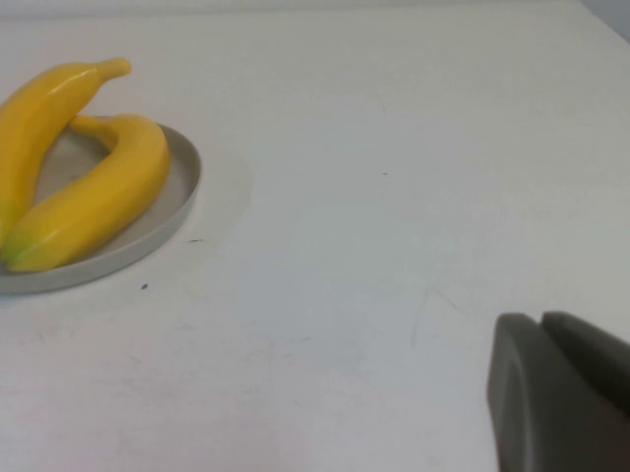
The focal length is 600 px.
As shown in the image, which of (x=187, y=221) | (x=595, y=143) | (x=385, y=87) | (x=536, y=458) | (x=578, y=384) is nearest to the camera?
(x=536, y=458)

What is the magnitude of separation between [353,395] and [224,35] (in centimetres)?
50.2

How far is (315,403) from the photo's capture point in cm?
27.9

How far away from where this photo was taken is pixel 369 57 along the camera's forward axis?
606mm

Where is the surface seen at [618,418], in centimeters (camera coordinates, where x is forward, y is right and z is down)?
(7.9, 4.0, 2.2)

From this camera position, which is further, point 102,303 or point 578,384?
point 102,303

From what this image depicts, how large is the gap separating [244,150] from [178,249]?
0.124m

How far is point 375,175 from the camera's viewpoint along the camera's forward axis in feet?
1.420

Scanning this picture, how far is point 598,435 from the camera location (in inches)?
2.92

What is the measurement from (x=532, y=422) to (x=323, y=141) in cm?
41.2

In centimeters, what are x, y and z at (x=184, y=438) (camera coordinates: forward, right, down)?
(26.6, -5.7, 8.4)

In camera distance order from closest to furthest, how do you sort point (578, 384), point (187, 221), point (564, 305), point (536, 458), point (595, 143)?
1. point (536, 458)
2. point (578, 384)
3. point (564, 305)
4. point (187, 221)
5. point (595, 143)

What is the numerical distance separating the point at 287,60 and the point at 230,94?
3.62 inches

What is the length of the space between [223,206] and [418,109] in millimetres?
206

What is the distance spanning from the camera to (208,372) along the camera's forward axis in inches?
11.61

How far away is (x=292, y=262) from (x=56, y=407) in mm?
149

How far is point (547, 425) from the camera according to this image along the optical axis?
7.7cm

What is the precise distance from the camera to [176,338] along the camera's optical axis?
313 mm

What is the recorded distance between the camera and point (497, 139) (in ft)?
1.542

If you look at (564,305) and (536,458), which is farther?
(564,305)

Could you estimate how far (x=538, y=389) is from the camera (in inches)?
3.40

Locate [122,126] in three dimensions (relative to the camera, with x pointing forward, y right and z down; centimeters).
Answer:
(43.5, -13.8, -8.9)

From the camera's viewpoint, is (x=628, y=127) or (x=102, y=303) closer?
(x=102, y=303)
